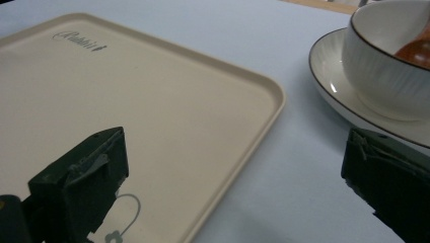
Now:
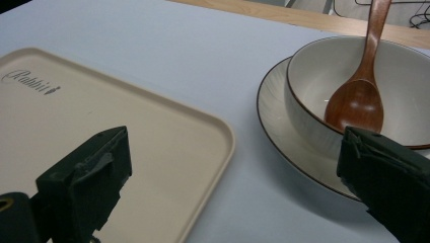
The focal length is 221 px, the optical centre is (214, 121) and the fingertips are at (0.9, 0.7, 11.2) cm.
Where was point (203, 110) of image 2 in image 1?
[251, 71]
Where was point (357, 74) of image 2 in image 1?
[423, 34]
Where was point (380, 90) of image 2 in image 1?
out of view
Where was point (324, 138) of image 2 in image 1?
[394, 78]
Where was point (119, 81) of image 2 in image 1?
[163, 42]
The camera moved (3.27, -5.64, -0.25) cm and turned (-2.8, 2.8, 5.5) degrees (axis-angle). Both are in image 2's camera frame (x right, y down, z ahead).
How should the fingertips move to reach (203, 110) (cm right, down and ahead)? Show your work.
In image 1: (251, 71)
Lens distortion: small
Without the rotation = (251, 71) rotated by (2.8, -2.8, -5.5) degrees = (235, 57)
Disparity in y = 57 - 110 = -53 px
Pixels from centre = 57 - 121 = -64 px
Depth = (focal length * move down - pixels from centre * move ahead) / disparity = (221 * (-5.64) - (-64) * (-0.25)) / (-53) = (-1246.44 - 16) / (-53) = -1262.44 / (-53) = 23.8 cm
Right of the camera = (x - centre x) * depth / focal length = (203 - 214) * 23.8 / 221 = -1.2 cm
Down from the camera = (y - centre y) * depth / focal length = (110 - 121) * 23.8 / 221 = -1.2 cm
From the fingertips = (right, down, depth) - fingertips = (-1.2, -1.2, 23.8) - (0.9, 0.7, 11.2) = (-2.1, -1.9, 12.6) cm
Is that point where the fingertips would close? no
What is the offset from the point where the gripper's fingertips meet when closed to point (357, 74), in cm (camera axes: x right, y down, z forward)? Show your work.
In image 1: (423, 34)
Lens distortion: small
Without the rotation = (423, 34) rotated by (2.8, -2.8, -5.5) degrees = (398, 6)
Disparity in y = 6 - 74 = -68 px
Pixels from centre = 6 - 121 = -115 px
Depth = (focal length * move down - pixels from centre * move ahead) / disparity = (221 * (-5.64) - (-115) * (-0.25)) / (-68) = (-1246.44 - 28.75) / (-68) = -1275.19 / (-68) = 18.8 cm
Right of the camera = (x - centre x) * depth / focal length = (357 - 214) * 18.8 / 221 = 12.2 cm
Down from the camera = (y - centre y) * depth / focal length = (74 - 121) * 18.8 / 221 = -4.0 cm
From the fingertips = (right, down, depth) - fingertips = (12.2, -4.0, 18.8) - (0.9, 0.7, 11.2) = (11.3, -4.7, 7.6) cm
Is that point where the fingertips would close? no
